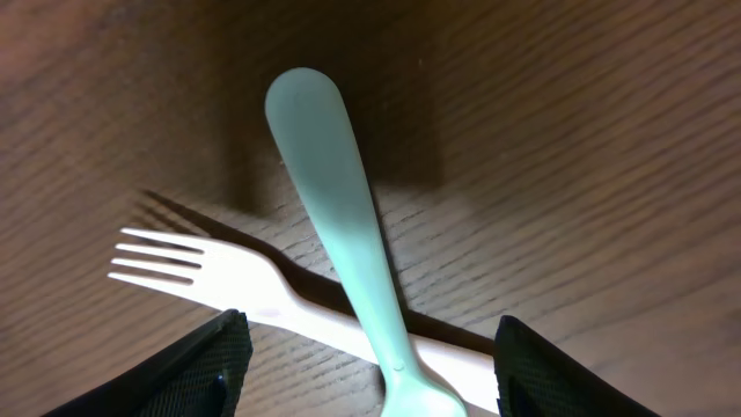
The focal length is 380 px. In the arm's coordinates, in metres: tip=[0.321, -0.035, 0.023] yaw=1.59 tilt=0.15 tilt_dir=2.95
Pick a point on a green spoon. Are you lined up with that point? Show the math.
Green spoon: pixel (305, 105)
Spot straight below the gripper: (364, 290)
Error right in the image ≈ -0.018 m
Error up in the image ≈ 0.057 m
Image right, in the arm's axes = (cos(yaw), sin(yaw)) = (cos(1.59), sin(1.59)) = (-0.019, 1.000)
Image up, in the arm's axes = (-sin(yaw), cos(yaw)) = (-1.000, -0.019)
Move = error right × image right + error up × image up = -0.018 × (-0.019, 1.000) + 0.057 × (-1.000, -0.019) = (-0.057, -0.019) m
New position = tip + move = (0.321, -0.035) + (-0.057, -0.019) = (0.264, -0.054) m
Length of the move = √((-0.057)² + (-0.019)²) = 0.060 m
Lined up (within 0.02 m)? 0.060 ≥ 0.02, so no
